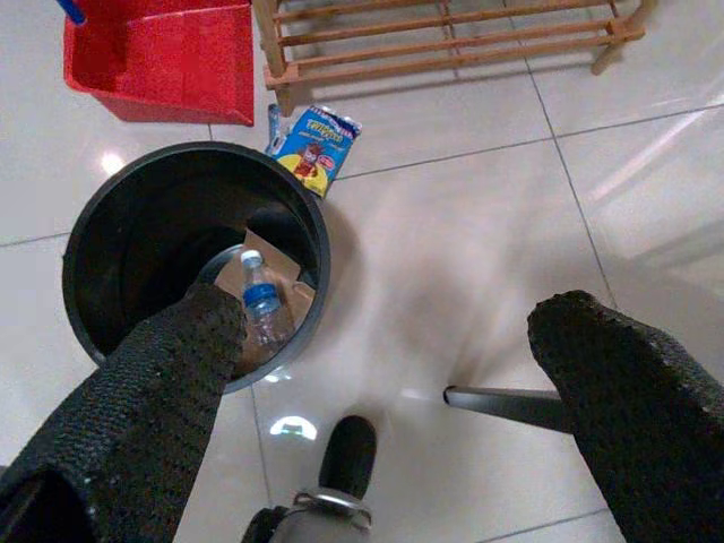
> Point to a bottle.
(260, 304)
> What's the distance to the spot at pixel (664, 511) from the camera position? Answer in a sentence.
That's 0.068 m.
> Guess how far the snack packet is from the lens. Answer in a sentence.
The snack packet sits about 0.717 m away.
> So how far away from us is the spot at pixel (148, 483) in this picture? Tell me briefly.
Maybe 0.064 m.
